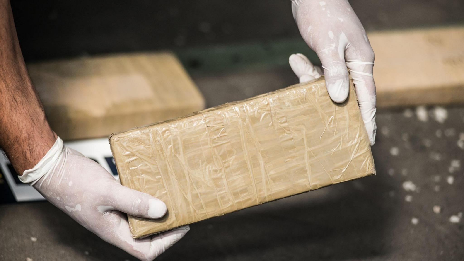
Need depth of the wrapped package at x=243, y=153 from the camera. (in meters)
0.500 meters.
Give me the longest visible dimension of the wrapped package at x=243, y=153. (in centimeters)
24.0 centimeters.
